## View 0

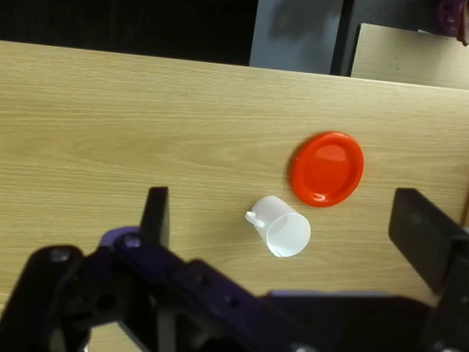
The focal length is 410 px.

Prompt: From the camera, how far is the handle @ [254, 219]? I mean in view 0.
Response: approx. 0.640 m

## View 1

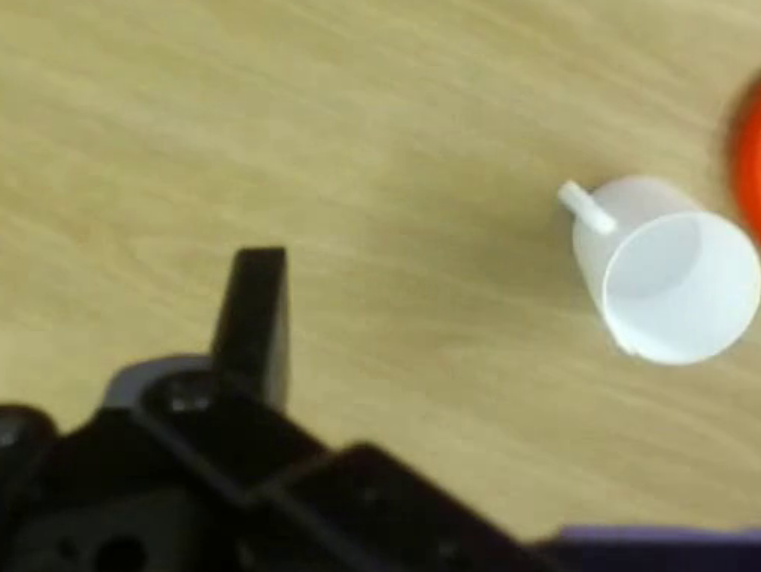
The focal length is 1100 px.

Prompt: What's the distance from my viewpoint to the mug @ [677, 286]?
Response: approx. 0.506 m

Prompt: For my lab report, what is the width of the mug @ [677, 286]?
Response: approx. 0.074 m

